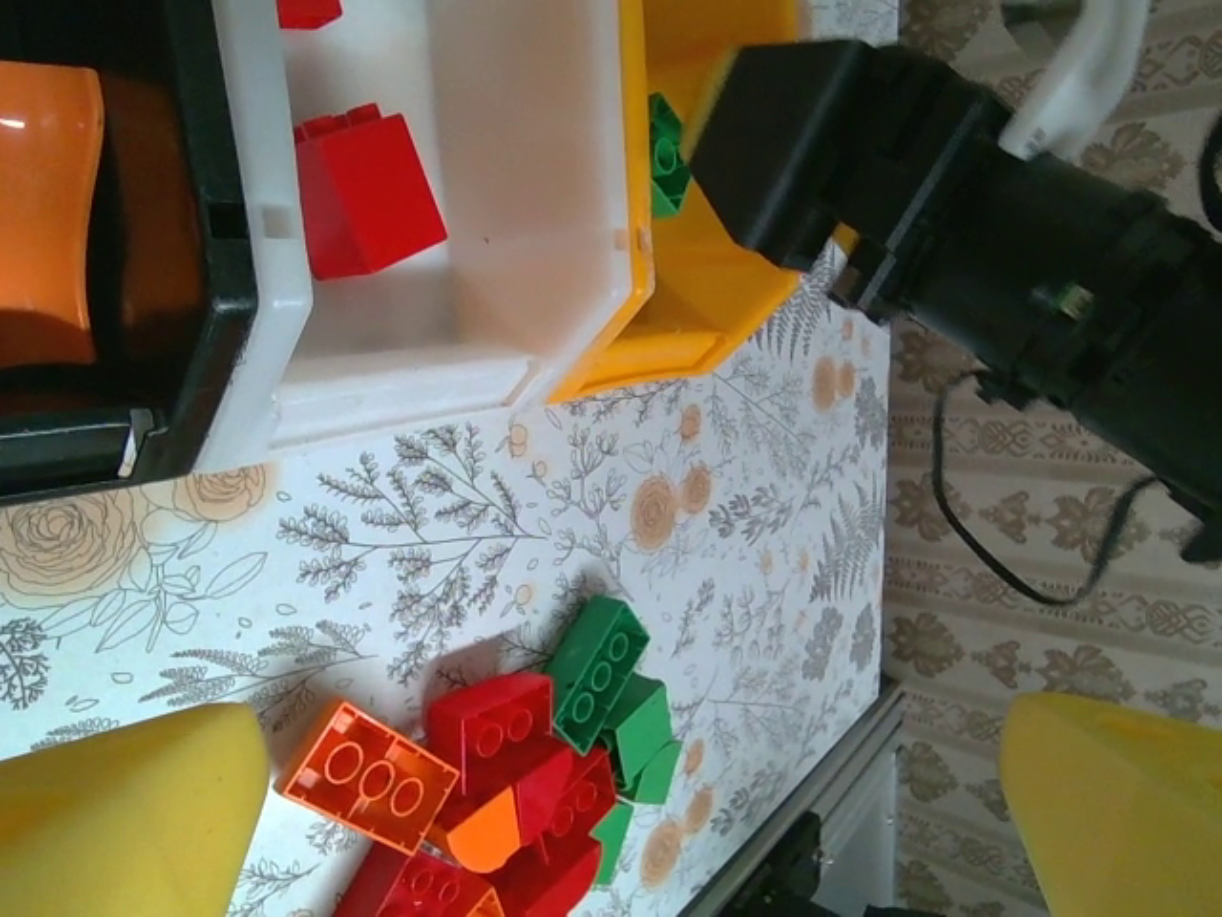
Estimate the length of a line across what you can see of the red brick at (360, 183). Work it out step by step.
True size ≈ 4.6 cm
Edges: (342, 112), (383, 267)
Size in the image = sqrt((383 - 342)^2 + (267 - 112)^2) = 160 px
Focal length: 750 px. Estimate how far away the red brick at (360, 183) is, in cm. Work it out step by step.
Depth = focal length * true size / size in the image = 750 * 4.6 / 160 = 21.6 cm
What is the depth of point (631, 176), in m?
0.23
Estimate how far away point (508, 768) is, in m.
0.29
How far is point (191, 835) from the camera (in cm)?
7.9
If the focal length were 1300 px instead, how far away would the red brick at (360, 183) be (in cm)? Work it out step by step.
Depth = focal length * true size / size in the image = 1300 * 4.6 / 160 = 37.4 cm
